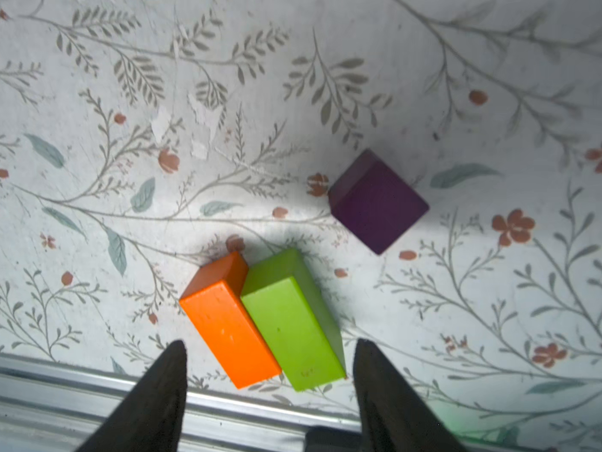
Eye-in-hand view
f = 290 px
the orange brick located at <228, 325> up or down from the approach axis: Down.
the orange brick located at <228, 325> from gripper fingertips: 6 cm.
